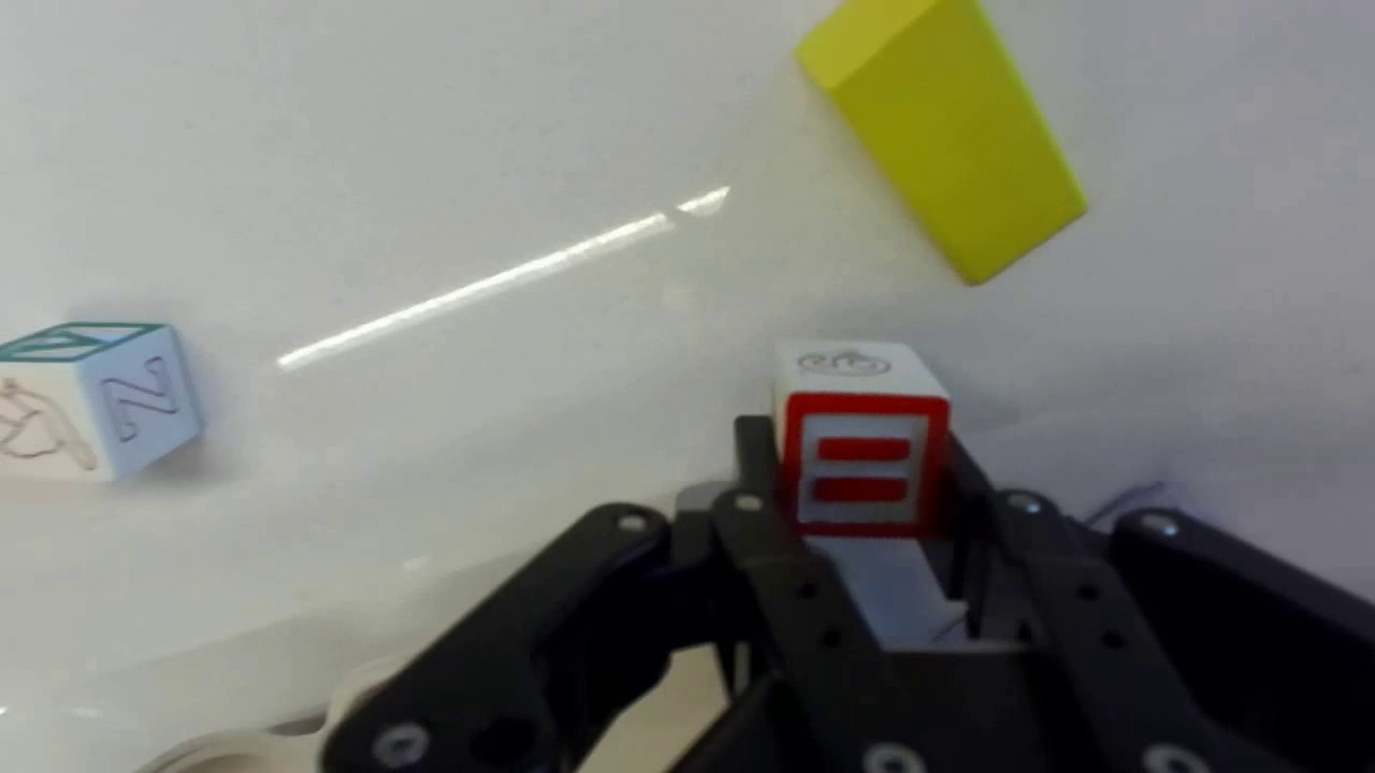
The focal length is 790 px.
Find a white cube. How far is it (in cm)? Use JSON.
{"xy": [98, 400], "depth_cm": 17.8}
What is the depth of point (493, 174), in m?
0.176
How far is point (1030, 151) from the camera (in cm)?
15.3
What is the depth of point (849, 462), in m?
0.148
